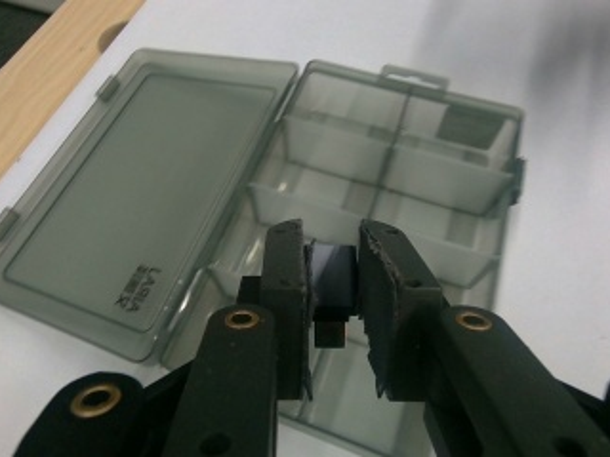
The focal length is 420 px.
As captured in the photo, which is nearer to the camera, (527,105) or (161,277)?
(161,277)

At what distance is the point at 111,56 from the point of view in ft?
1.048

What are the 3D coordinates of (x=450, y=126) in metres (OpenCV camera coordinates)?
(0.091, -0.064, 0.260)

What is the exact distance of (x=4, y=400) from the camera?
0.208 meters

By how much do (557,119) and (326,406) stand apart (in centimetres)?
24.6

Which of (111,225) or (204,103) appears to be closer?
(111,225)

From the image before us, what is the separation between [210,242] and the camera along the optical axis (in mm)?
205

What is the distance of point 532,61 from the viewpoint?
0.312 m

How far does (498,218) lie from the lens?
214 mm

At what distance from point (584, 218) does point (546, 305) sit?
6.6 centimetres

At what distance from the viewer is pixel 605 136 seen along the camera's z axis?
281 mm

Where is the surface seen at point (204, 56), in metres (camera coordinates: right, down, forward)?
(-0.073, -0.125, 0.298)

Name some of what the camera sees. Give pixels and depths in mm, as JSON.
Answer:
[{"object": "small dark block", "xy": [332, 277], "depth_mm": 91}]

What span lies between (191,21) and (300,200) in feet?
0.717

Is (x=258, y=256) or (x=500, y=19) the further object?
(x=500, y=19)

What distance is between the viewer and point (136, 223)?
9.81 inches

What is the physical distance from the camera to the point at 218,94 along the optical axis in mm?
291

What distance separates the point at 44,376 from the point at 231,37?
26.9 centimetres
